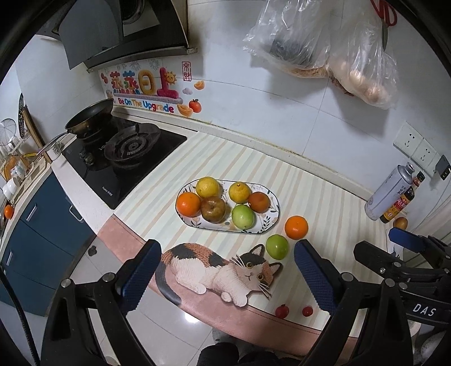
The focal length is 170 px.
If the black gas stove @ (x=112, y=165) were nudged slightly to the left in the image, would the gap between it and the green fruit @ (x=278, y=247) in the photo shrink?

No

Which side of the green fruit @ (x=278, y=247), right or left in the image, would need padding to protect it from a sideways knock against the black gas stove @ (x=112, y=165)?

Left

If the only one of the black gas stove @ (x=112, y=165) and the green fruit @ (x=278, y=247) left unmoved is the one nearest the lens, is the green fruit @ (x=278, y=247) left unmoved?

Yes

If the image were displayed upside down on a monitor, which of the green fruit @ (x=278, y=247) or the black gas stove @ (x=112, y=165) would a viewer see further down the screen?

The black gas stove

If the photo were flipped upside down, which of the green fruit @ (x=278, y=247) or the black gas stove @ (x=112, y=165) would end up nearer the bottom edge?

The black gas stove

